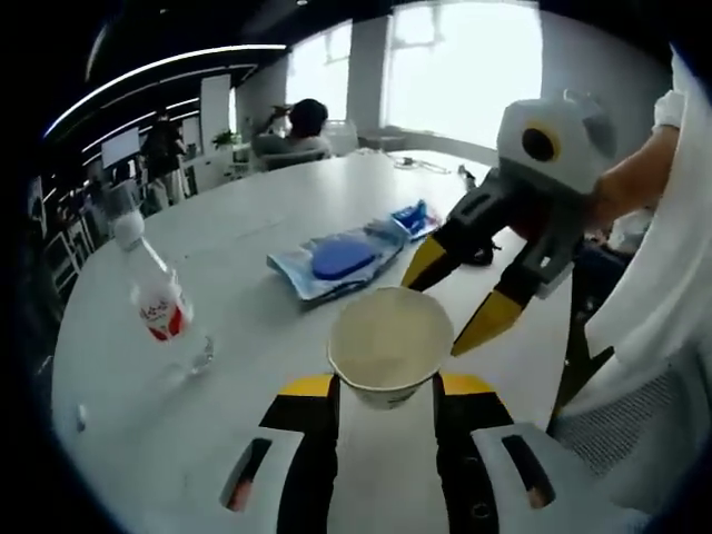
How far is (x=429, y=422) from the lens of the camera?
18.0cm

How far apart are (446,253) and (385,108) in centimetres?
288.4

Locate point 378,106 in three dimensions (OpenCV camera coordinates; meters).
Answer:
(-0.010, -1.991, 2.280)

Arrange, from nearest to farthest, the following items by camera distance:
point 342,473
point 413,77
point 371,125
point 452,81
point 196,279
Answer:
1. point 342,473
2. point 196,279
3. point 452,81
4. point 413,77
5. point 371,125

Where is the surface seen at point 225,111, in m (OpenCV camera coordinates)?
(-3.384, -3.569, 3.400)

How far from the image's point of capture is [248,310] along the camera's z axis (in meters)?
0.273

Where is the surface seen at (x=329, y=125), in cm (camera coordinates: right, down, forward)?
(-47.0, -141.1, 187.3)

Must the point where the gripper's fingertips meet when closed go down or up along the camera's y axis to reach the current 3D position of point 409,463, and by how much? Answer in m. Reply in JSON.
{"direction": "down", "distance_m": 0.105}

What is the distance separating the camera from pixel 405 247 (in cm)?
42.0

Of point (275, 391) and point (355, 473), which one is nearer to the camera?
point (355, 473)

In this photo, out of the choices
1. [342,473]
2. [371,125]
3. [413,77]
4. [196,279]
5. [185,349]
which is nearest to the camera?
[342,473]

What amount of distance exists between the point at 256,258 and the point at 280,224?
0.137 meters

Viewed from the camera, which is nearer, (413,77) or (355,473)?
(355,473)

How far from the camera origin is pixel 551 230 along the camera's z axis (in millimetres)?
123

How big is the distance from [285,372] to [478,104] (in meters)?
2.484

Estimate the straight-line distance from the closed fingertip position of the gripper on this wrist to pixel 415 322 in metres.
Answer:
0.040

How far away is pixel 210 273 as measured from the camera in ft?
1.076

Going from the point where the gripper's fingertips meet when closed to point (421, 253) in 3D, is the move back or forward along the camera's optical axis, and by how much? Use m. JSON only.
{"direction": "forward", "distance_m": 0.039}

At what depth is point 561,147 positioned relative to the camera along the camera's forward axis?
0.091 metres

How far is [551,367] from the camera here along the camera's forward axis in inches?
8.59

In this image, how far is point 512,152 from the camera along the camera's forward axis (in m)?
0.128

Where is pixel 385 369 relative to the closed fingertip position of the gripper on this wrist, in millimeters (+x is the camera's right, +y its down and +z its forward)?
(6, 10, 17)

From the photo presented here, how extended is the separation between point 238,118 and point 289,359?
6.089 m

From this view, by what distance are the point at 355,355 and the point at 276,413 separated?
0.070 meters

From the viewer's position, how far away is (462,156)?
200.9 cm

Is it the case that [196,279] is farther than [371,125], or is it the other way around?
[371,125]

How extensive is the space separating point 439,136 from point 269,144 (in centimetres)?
168.9
